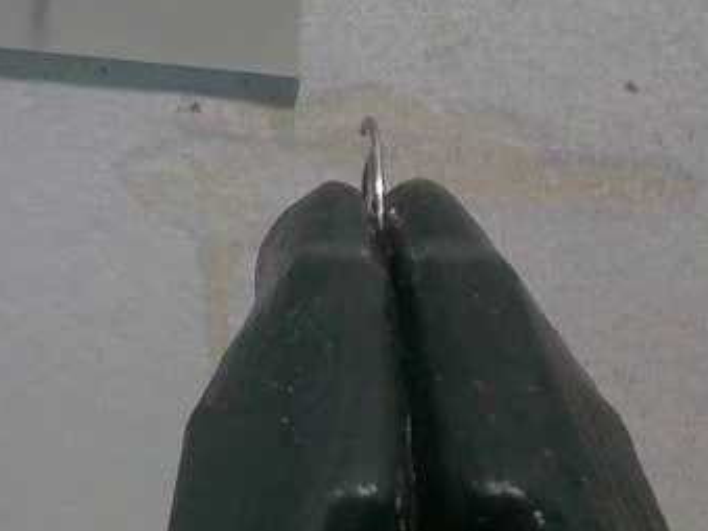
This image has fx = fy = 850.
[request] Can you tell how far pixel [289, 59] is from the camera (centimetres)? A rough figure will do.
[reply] 25
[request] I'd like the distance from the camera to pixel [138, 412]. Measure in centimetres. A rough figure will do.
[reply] 34
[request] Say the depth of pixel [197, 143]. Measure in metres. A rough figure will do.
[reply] 0.28
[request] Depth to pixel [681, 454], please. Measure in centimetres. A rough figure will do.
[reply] 31
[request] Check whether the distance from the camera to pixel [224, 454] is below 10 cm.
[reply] yes
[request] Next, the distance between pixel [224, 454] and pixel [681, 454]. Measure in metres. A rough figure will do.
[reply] 0.28
